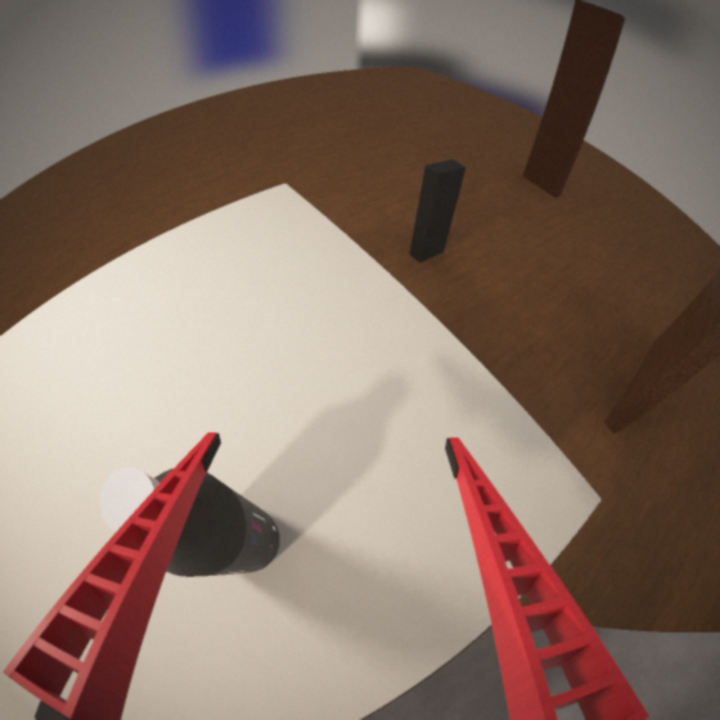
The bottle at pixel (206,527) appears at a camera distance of 152 mm.
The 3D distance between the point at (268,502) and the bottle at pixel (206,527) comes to 166 mm.
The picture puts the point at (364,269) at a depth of 480 mm.
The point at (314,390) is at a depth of 377 mm.
